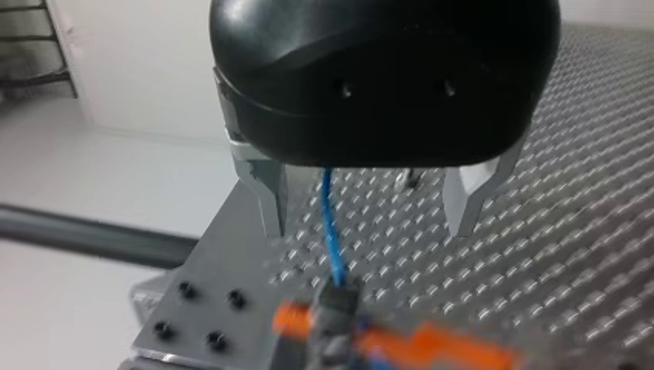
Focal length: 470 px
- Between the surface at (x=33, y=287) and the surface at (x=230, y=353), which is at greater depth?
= surface at (x=33, y=287)
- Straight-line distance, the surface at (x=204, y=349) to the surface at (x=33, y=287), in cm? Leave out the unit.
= 111.5
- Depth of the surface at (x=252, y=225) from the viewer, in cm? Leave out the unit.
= 32.9
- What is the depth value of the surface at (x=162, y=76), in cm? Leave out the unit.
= 150.0
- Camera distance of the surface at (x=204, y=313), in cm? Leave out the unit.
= 26.7
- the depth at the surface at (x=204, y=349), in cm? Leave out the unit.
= 24.9
